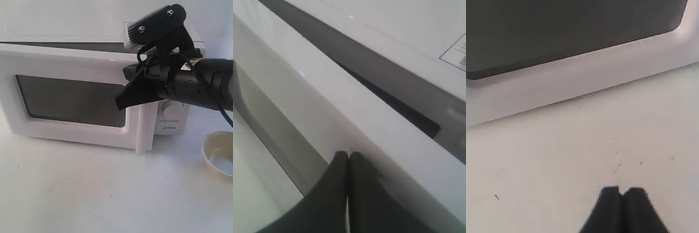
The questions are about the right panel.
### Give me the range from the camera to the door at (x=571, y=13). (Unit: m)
0.367

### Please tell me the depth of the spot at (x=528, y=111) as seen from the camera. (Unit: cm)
46.3

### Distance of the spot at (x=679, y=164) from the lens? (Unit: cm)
42.5

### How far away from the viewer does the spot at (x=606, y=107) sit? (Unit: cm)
46.9

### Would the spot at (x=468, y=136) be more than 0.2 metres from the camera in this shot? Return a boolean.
true

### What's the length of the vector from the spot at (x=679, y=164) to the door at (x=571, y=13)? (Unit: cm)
19.3

